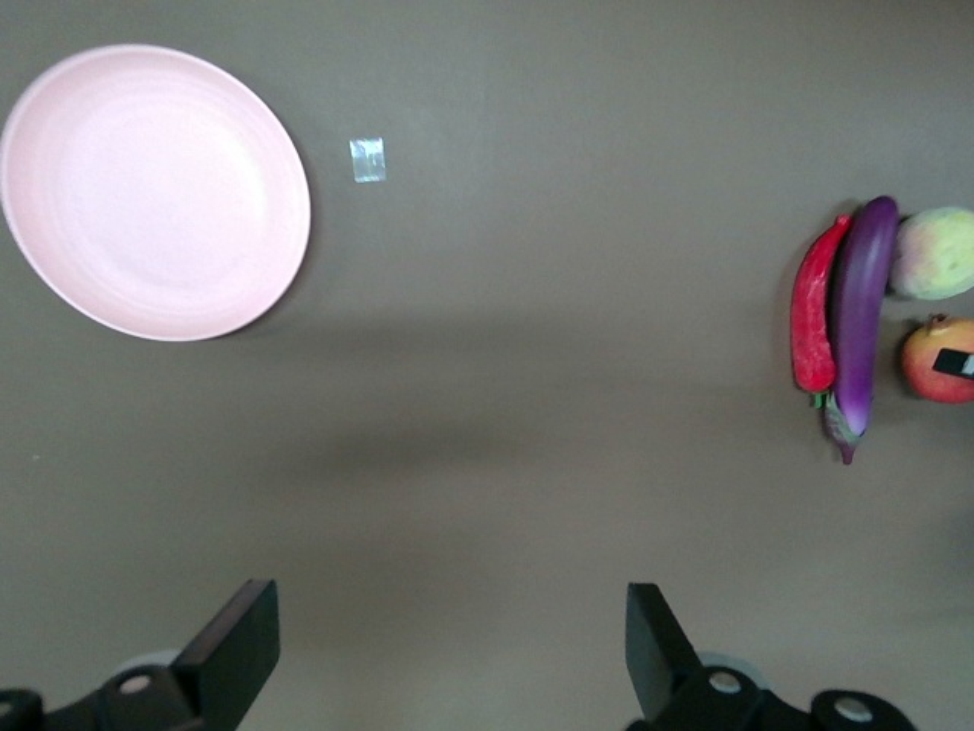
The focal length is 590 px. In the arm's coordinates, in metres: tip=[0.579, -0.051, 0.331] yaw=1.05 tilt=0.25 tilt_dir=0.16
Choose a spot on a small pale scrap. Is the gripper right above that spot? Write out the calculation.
Small pale scrap: pixel (367, 151)
Where the gripper would land: (413, 335)
Offset right in the image ≈ -0.028 m
Offset up in the image ≈ 0.144 m
Image right, in the arm's axes = (cos(yaw), sin(yaw)) = (cos(1.05), sin(1.05)) = (0.498, 0.867)
Image up, in the arm's axes = (-sin(yaw), cos(yaw)) = (-0.867, 0.498)
Move = offset right · image right + offset up · image up = -0.028 · (0.498, 0.867) + 0.144 · (-0.867, 0.498) = (-0.139, 0.047) m
New position = tip + move = (0.579, -0.051) + (-0.139, 0.047) = (0.440, -0.004) m
Length of the move = √((-0.139)² + 0.047²) = 0.147 m
Lined up (within 0.02 m)? 0.147 ≥ 0.02, so no
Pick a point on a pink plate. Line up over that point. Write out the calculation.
Pink plate: pixel (154, 183)
Where the gripper would land: (413, 335)
Offset right in the image ≈ -0.180 m
Offset up in the image ≈ 0.123 m
Image right, in the arm's axes = (cos(yaw), sin(yaw)) = (cos(1.05), sin(1.05)) = (0.498, 0.867)
Image up, in the arm's axes = (-sin(yaw), cos(yaw)) = (-0.867, 0.498)
Move = offset right · image right + offset up · image up = -0.180 · (0.498, 0.867) + 0.123 · (-0.867, 0.498) = (-0.196, -0.095) m
New position = tip + move = (0.579, -0.051) + (-0.196, -0.095) = (0.383, -0.146) m
Length of the move = √((-0.196)² + (-0.095)²) = 0.218 m
Lined up already (within 0.02 m)? 0.218 ≥ 0.02, so no
